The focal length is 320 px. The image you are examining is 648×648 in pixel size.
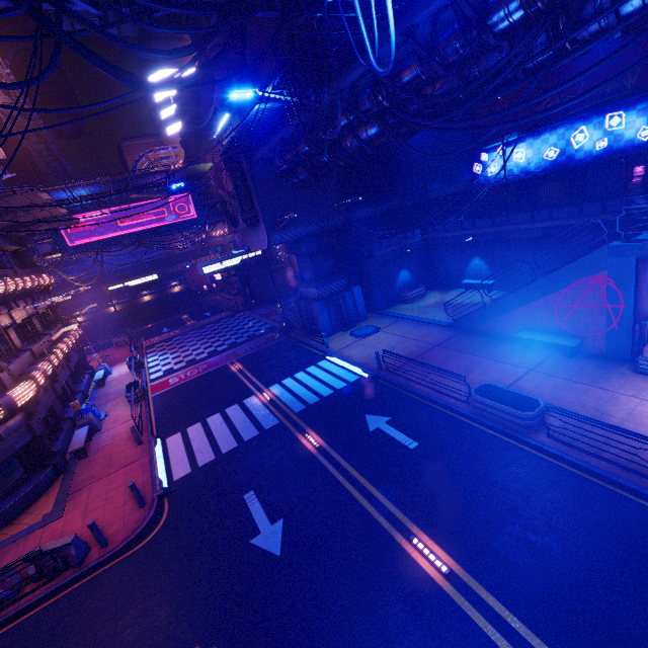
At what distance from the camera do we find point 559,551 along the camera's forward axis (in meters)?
7.45

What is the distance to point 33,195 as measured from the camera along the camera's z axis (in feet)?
51.8

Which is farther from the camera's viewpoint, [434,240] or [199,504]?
[434,240]

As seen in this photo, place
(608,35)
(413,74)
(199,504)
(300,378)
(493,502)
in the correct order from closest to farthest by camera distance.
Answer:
(608,35) → (493,502) → (413,74) → (199,504) → (300,378)

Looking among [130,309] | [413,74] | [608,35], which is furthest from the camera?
[130,309]

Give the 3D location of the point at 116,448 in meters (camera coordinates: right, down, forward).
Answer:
(-10.52, 6.30, 16.47)

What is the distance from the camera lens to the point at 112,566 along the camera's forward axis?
10.1 m

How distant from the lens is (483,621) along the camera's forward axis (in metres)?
6.63

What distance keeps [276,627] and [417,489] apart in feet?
16.5

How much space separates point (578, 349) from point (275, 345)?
18.6 m

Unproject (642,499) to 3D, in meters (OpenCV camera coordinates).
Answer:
(7.89, 4.35, 8.03)

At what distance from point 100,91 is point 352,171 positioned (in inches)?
3219

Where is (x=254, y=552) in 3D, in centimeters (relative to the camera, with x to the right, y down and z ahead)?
(-200, 660, 936)

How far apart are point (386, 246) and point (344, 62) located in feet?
52.2

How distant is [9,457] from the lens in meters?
13.9

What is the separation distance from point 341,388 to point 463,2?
14307 mm

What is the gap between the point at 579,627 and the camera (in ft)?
20.3

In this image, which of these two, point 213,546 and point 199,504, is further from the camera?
point 199,504

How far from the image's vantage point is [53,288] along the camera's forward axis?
50.5 m

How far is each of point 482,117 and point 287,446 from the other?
13.2 metres

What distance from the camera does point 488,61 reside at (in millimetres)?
8836

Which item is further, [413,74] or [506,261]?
[506,261]

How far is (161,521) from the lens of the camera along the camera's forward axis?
11344mm
